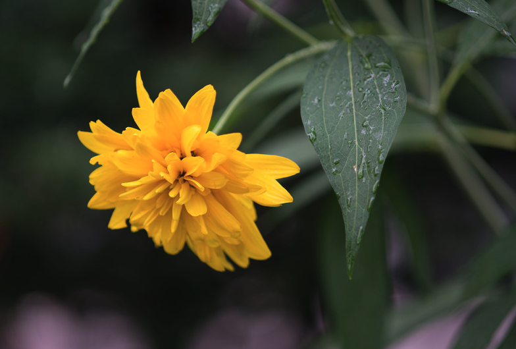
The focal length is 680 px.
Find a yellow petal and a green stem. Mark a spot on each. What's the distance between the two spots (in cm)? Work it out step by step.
Yellow petal: at (247, 226), depth ≈ 22.6 cm
Green stem: at (269, 74), depth ≈ 22.6 cm
Offset in the image plane ≈ 5.1 cm
Depth offset = 22.6 - 22.6 = 0.0 cm
Distance = sqrt(offset in the image plane^2 + depth offset^2) = sqrt(5.1^2 + 0.0^2) = 5.1 cm
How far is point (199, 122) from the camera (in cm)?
21.4
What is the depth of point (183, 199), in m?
0.211
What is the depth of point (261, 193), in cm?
20.8
